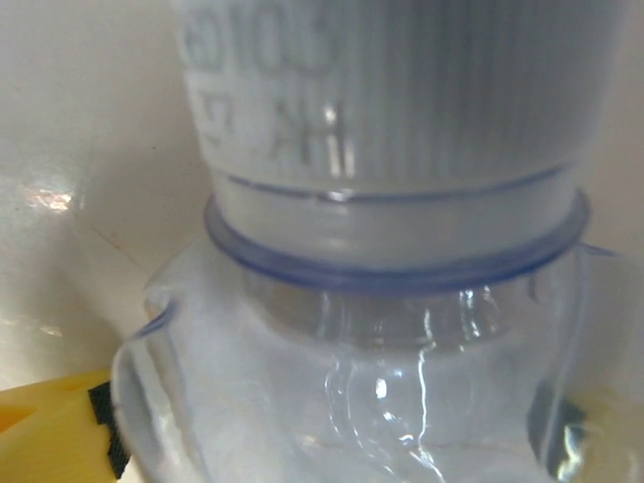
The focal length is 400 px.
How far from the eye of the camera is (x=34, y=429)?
6.2cm

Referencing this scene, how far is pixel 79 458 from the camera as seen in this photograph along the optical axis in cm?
7.4

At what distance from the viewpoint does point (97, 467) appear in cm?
7.8
